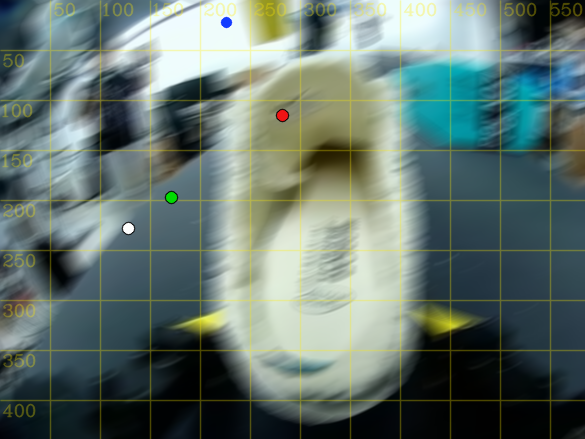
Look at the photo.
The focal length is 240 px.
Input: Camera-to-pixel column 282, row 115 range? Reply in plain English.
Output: The depth is 112 millimeters.
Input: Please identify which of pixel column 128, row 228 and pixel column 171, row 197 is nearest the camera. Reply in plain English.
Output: It looks like pixel column 128, row 228 is nearer.
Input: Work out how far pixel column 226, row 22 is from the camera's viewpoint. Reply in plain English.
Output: The camera is 2390 millimeters from pixel column 226, row 22.
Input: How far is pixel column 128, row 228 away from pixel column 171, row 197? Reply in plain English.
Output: It comes to 74 millimeters.
